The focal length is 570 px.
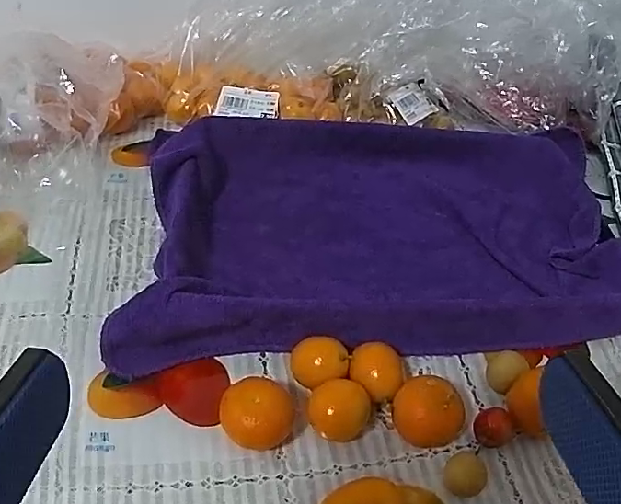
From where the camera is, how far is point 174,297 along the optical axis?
0.32 metres

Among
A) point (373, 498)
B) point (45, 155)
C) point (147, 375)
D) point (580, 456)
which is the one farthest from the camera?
point (45, 155)

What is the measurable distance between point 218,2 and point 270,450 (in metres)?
0.41

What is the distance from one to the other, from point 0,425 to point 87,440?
0.752 ft

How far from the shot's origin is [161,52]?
20.72 inches

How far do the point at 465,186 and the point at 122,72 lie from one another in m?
0.33

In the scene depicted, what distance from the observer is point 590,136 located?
0.53 m

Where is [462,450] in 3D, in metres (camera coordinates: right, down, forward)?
(0.087, 0.116, 0.307)

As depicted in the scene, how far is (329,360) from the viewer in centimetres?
31.5

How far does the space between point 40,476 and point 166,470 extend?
71mm

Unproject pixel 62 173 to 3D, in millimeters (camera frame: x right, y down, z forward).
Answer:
(-206, -62, 435)

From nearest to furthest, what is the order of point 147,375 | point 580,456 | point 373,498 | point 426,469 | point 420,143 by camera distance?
1. point 580,456
2. point 373,498
3. point 426,469
4. point 147,375
5. point 420,143

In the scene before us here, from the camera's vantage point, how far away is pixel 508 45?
0.52 meters

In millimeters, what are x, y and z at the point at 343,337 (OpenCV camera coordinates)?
(20, 52, 340)

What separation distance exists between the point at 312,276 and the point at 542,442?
0.19m

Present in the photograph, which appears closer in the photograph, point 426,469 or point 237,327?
point 426,469

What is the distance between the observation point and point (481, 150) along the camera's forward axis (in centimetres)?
49.6

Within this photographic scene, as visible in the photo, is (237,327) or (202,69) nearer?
(237,327)

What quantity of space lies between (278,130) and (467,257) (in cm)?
19.2

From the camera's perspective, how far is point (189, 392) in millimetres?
319

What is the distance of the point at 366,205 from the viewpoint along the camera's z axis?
45.6 centimetres

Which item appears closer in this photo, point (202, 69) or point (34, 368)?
point (34, 368)

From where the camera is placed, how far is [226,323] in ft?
1.08
